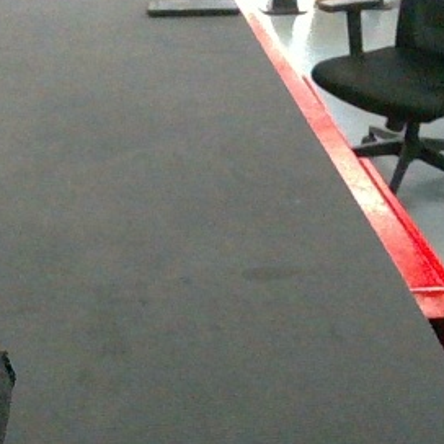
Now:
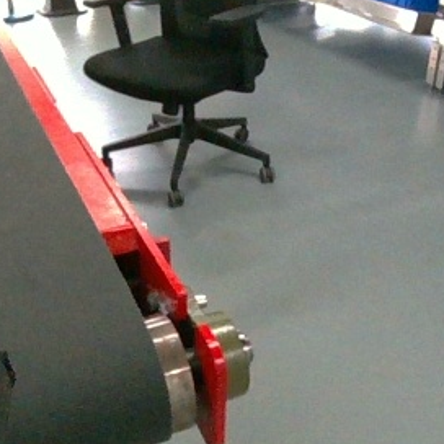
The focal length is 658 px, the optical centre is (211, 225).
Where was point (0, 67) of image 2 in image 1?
[270, 75]
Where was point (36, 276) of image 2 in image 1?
[343, 332]
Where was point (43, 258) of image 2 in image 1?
[347, 311]
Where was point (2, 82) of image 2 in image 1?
[273, 92]
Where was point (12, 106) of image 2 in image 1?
[286, 121]
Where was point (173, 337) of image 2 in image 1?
out of view
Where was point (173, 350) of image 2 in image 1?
out of view
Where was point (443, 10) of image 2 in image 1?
out of view
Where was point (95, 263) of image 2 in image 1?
[409, 327]
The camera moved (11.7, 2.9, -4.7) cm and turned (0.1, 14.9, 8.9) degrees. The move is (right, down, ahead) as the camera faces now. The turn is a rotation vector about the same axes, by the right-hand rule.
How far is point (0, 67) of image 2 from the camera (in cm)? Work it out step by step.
Same point in image 1: (270, 75)
Lens distortion: small
Without the rotation = (270, 75) rotated by (-0.1, -14.9, -8.9) degrees = (74, 80)
Shift in x = 74 - 0 = 74 px
Pixels from centre = 74 - 211 = -137 px
Depth = (focal length · move right - pixels from centre · move ahead) / shift = (658 · 11.7 - (-137) · (-4.7)) / 74 = (7698.6 - 643.9) / 74 = 7054.7 / 74 = 95.3 cm
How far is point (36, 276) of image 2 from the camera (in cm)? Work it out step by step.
Same point in image 1: (343, 332)
Lens distortion: small
Without the rotation = (343, 332) rotated by (-0.1, -14.9, -8.9) degrees = (185, 323)
Shift in x = 185 - 36 = 149 px
Pixels from centre = 185 - 211 = -26 px
Depth = (focal length · move right - pixels from centre · move ahead) / shift = (658 · 11.7 - (-26) · (-4.7)) / 149 = (7698.6 - 122.2) / 149 = 7576.4 / 149 = 50.8 cm
